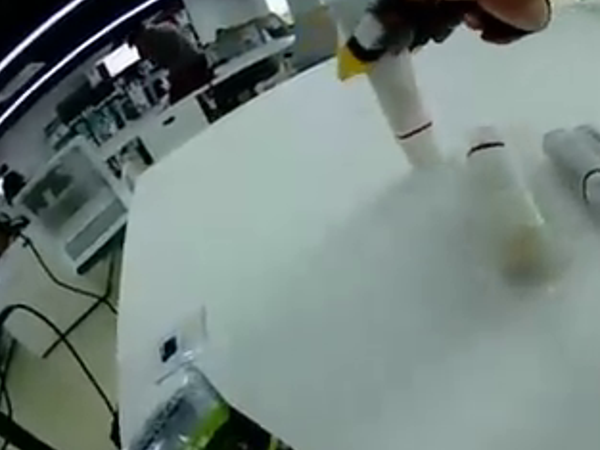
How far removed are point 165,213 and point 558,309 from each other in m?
0.633

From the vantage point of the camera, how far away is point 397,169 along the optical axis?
17.08 inches

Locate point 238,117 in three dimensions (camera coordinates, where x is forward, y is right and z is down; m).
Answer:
(1.030, -0.170, -0.279)

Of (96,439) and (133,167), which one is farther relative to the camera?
(133,167)

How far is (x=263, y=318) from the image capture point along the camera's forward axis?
337 millimetres

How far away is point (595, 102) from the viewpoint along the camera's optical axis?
39.0cm

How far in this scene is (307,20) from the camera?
85.23 inches

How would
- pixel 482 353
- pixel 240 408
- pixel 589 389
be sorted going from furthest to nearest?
1. pixel 240 408
2. pixel 482 353
3. pixel 589 389

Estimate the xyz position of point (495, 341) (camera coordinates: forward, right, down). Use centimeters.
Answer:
(21.5, 11.6, 6.9)

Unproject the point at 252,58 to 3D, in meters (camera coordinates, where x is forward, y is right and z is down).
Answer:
(2.685, -0.398, -1.167)

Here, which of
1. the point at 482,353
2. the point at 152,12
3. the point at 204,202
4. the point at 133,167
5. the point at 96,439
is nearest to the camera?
the point at 482,353

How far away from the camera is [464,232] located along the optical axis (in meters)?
0.304

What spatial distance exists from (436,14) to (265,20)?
3.944 meters

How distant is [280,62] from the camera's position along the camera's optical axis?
2.938 meters

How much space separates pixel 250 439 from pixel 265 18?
4121mm

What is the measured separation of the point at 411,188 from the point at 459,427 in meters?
0.253

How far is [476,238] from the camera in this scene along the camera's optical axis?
293 millimetres

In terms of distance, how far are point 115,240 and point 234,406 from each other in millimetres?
1806

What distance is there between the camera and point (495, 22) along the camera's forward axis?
9.92 inches

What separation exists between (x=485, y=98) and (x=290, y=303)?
15.41 inches

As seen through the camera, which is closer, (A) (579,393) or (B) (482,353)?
(A) (579,393)

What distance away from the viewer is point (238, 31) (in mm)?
3700

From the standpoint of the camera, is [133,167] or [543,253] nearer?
[543,253]
